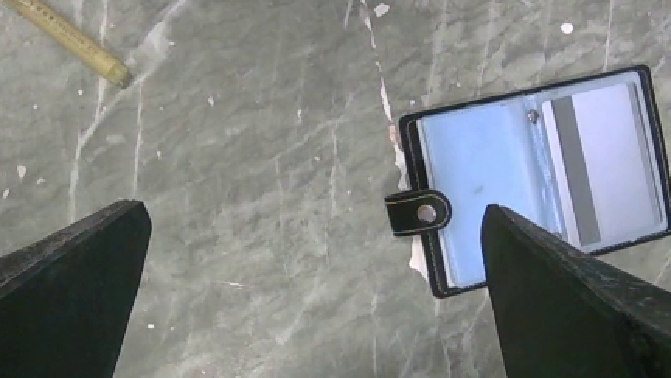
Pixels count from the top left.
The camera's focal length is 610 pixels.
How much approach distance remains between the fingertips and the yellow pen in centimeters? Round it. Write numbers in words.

Sixteen centimetres

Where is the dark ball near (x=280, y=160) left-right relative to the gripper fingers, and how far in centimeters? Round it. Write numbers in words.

Dark ball not visible

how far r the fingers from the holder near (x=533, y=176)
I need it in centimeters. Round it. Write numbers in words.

Twenty-two centimetres

